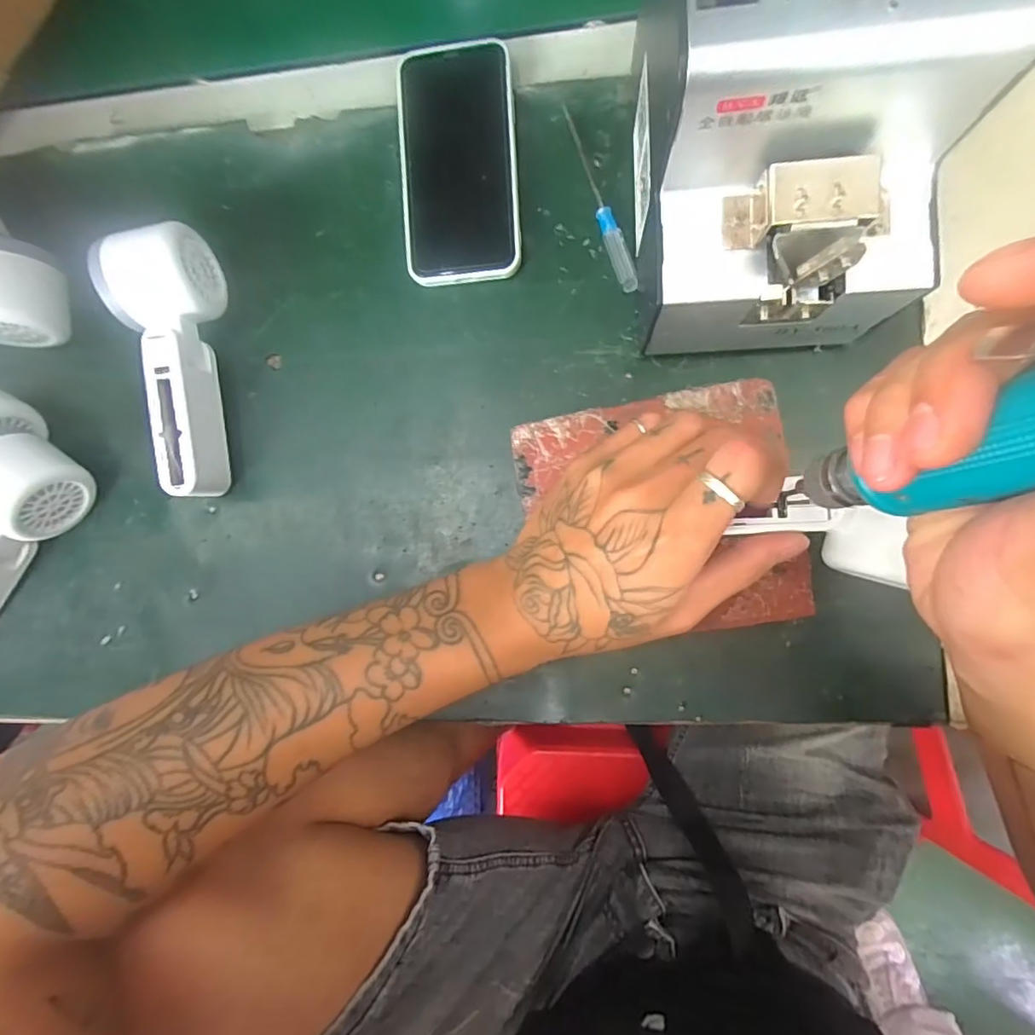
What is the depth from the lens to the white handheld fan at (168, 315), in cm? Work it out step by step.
Edge pixels: (136, 228), (224, 495)
Actual size across the view ≈ 17.7 cm
Apparent size = √((224 − 136)² + (495 − 228)²) = 281 px
Focal length ≈ 530 px
Depth = focal length × actual size ÷ apparent size = 530 × 17.7 ÷ 281 = 33.4 cm
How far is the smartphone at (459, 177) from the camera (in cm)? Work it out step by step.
Edge pixels: (451, 45), (465, 283)
Actual size across the view ≈ 15.3 cm
Apparent size = √((465 − 451)² + (283 − 45)²) = 238 px
Depth = focal length × actual size ÷ apparent size = 530 × 15.3 ÷ 238 = 34.1 cm
